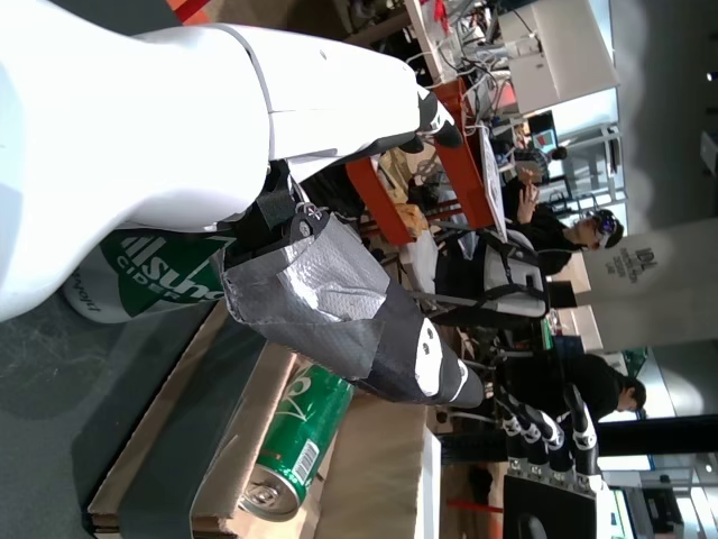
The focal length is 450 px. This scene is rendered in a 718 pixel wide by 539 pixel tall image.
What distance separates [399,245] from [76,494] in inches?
53.74

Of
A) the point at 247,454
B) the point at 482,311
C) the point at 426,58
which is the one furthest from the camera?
the point at 482,311

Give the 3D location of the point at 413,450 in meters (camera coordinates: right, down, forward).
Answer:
(0.040, 0.161, 0.397)

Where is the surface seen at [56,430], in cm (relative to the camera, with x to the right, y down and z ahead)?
(-16.0, 8.3, 22.7)

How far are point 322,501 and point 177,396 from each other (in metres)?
0.199

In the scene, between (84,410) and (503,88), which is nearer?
(84,410)

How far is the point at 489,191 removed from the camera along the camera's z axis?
52.88 inches

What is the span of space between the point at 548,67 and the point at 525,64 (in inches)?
3.15

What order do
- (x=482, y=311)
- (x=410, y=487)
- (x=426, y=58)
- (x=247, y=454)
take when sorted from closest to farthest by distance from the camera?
(x=247, y=454) < (x=410, y=487) < (x=426, y=58) < (x=482, y=311)

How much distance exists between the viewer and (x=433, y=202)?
1.662 metres

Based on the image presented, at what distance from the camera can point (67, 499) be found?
0.739 ft

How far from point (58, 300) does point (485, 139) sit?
55.78 inches

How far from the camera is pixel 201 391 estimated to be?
0.859ft

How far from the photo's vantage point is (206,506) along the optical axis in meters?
0.196

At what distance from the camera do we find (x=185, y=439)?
23.5 cm

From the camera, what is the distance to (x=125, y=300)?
0.734ft

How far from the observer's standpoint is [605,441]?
0.574 meters

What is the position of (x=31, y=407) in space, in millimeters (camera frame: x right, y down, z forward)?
(-167, 68, 220)

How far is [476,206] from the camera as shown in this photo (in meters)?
1.394

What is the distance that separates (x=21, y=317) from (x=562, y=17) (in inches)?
71.13

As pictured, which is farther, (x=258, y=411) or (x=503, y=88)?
(x=503, y=88)

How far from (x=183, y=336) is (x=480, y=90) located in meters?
1.428

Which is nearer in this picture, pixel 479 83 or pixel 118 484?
pixel 118 484
